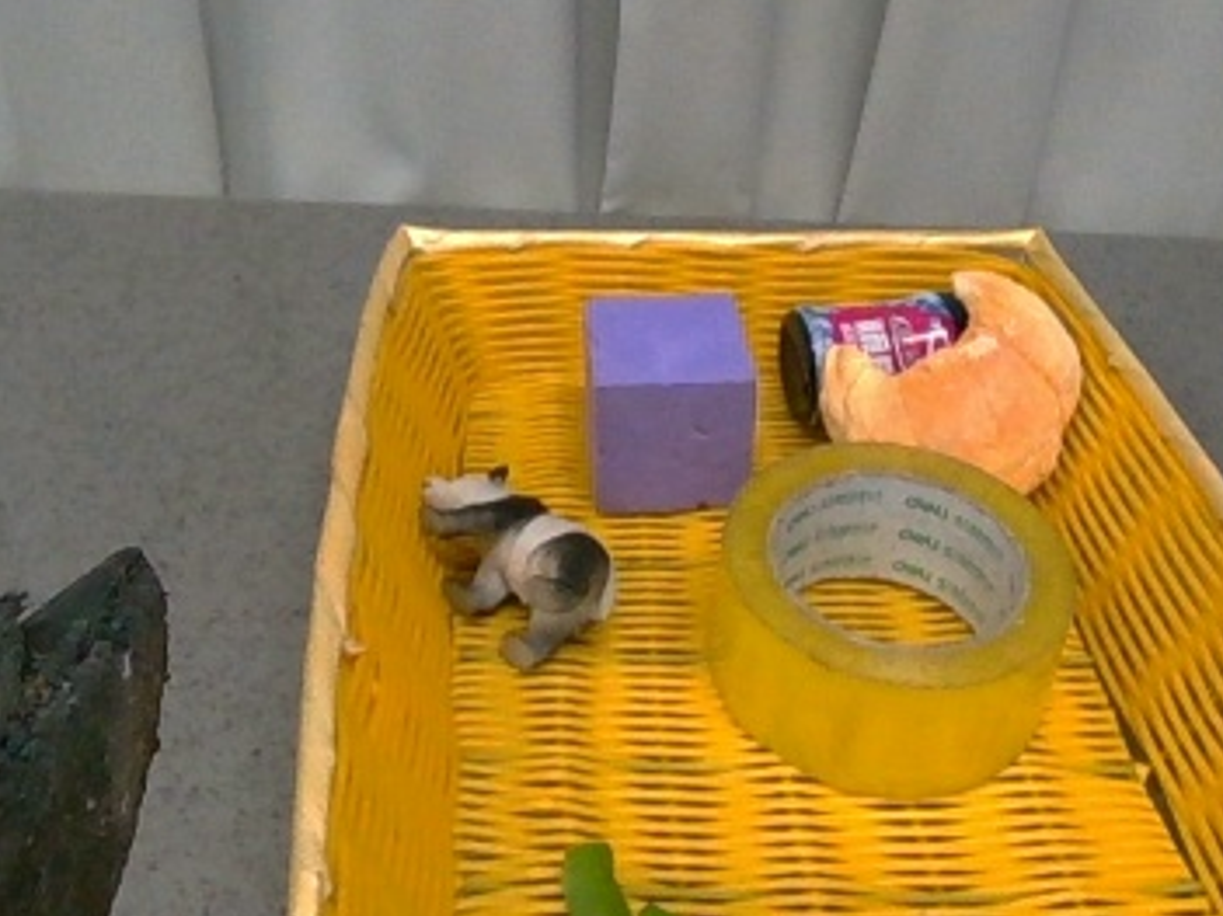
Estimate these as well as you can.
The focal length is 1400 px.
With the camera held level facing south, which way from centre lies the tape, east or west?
West

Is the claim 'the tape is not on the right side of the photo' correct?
No

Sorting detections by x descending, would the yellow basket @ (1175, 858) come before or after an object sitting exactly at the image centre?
Before

